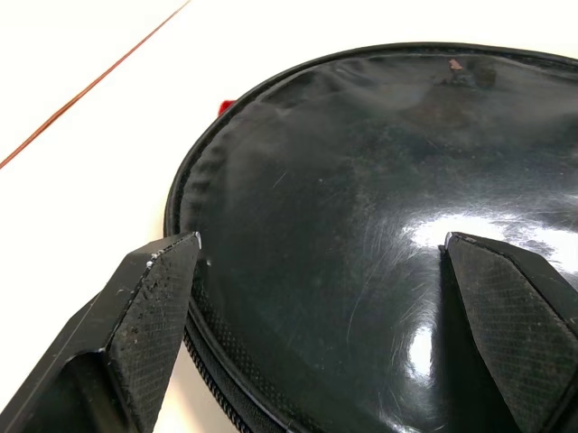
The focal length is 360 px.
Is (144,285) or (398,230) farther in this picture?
(398,230)

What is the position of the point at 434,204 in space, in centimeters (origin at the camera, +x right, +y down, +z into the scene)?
(4.7, -0.4, 11.5)

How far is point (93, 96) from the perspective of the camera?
0.185 m

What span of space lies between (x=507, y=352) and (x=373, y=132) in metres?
0.091

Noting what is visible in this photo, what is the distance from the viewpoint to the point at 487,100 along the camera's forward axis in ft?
0.476

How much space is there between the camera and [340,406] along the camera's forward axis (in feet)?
0.269

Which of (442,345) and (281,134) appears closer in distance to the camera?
(442,345)

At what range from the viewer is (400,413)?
0.080 meters

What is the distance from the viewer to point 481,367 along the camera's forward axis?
0.085 metres

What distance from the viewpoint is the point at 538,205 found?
0.360 feet

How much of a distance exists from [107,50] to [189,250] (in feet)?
0.601

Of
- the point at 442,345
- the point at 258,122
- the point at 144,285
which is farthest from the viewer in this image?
the point at 258,122

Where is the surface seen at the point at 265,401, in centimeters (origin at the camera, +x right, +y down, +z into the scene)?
(-0.5, 4.2, 8.1)

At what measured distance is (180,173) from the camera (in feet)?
0.421

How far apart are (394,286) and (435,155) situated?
0.055m

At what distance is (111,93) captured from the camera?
0.608ft

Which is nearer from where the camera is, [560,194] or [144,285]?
[144,285]

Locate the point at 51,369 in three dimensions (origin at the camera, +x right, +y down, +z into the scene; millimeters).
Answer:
(-36, 23, 53)

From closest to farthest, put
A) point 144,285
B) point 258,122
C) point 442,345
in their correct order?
point 144,285 → point 442,345 → point 258,122

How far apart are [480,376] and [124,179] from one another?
0.137 metres

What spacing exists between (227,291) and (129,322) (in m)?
0.040

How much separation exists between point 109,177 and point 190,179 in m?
0.042

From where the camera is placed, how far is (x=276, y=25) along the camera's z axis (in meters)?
0.219
